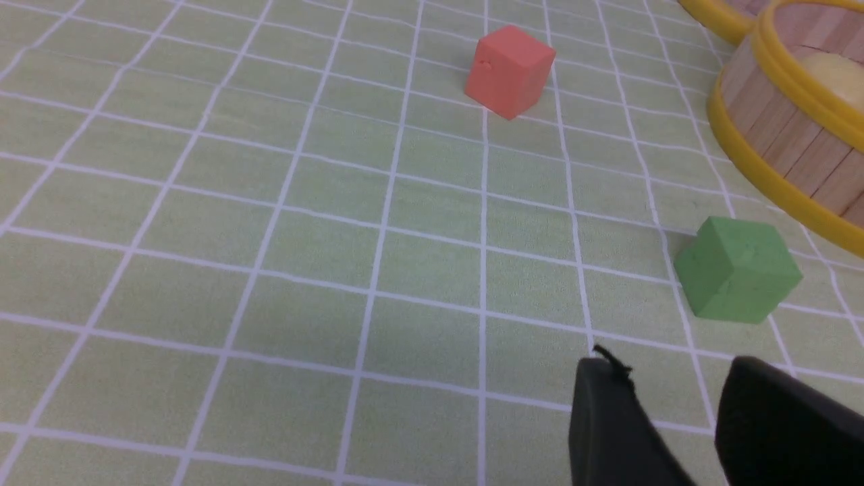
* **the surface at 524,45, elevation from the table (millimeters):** 37
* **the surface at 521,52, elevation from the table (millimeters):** 37
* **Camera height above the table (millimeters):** 195
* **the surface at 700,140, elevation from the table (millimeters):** 0
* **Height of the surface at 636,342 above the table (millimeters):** 0
